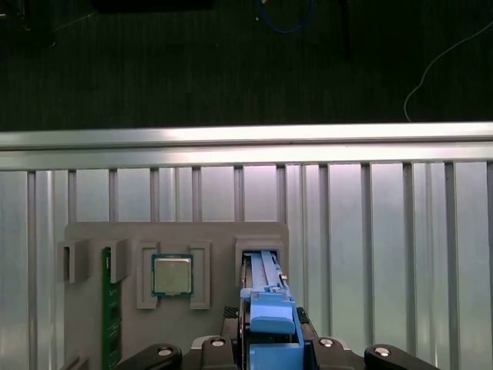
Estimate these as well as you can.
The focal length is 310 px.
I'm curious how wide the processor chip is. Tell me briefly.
Close to 3.5 cm.
